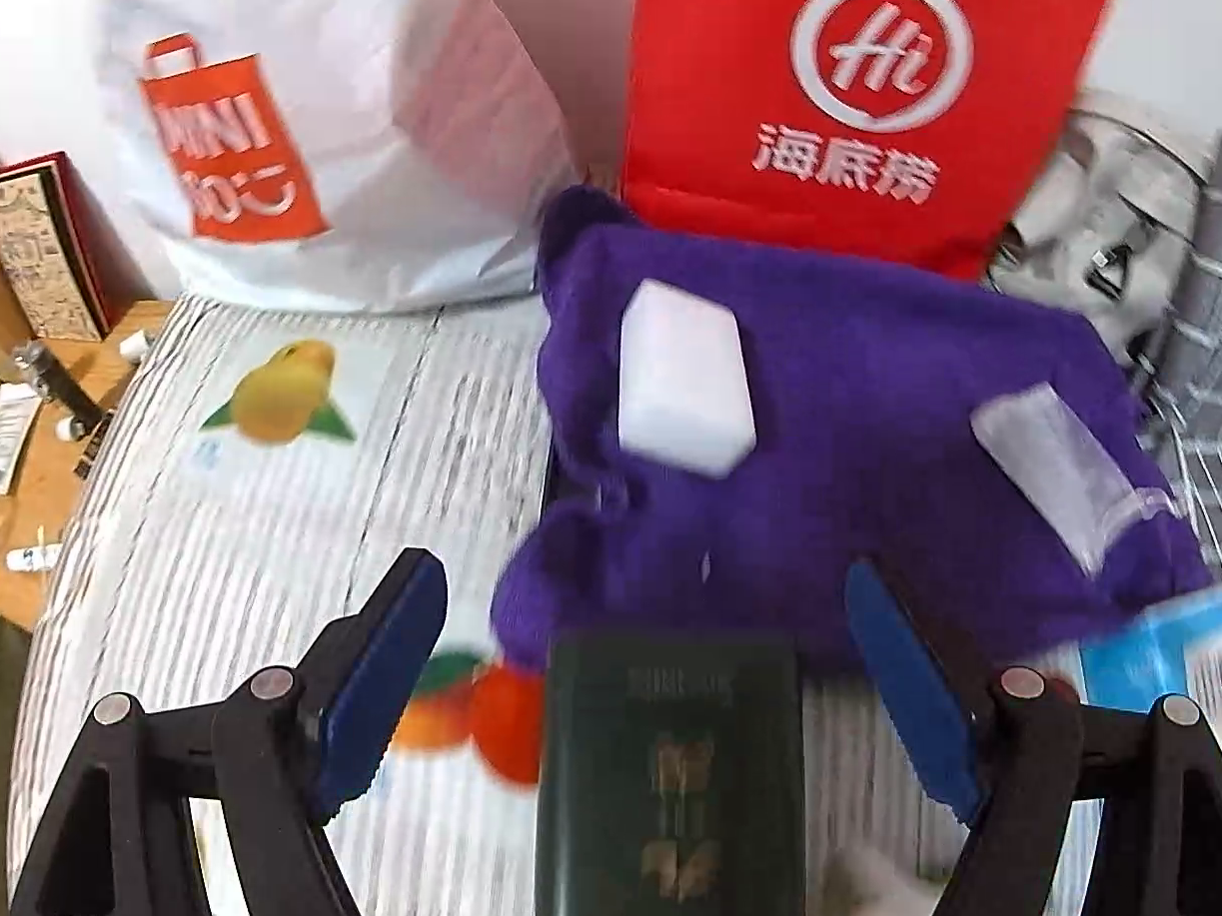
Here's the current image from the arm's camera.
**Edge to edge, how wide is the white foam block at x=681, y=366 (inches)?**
2.2 in

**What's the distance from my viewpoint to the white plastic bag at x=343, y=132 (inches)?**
7.4 in

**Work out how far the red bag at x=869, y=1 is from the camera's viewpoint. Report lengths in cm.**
21.6 cm

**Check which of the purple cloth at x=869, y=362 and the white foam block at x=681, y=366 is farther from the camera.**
the purple cloth

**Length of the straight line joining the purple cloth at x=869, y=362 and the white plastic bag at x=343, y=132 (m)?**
0.283 m

